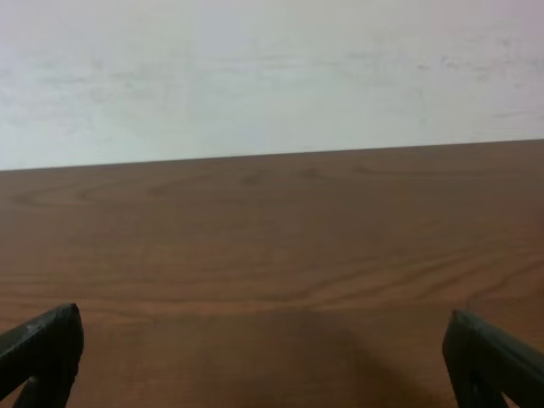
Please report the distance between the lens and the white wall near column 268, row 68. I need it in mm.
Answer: 552 millimeters
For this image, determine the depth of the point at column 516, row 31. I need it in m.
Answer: 0.544 meters
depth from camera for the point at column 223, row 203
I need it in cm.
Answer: 49.0 centimeters
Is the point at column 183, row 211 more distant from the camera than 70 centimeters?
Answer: no
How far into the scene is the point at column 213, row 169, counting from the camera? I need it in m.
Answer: 0.579 meters
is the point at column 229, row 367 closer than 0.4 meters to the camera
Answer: yes
